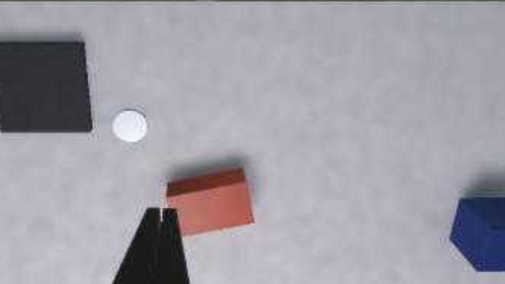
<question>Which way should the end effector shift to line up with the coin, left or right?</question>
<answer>Left.</answer>
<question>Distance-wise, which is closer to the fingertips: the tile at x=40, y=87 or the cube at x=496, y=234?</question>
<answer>Closer one's the tile.</answer>
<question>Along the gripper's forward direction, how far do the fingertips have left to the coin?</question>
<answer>148 millimetres along the approach axis.</answer>
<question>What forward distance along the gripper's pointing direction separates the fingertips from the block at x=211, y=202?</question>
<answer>Estimated 132 millimetres.</answer>
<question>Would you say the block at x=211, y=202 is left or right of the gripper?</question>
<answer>The block at x=211, y=202? right.</answer>
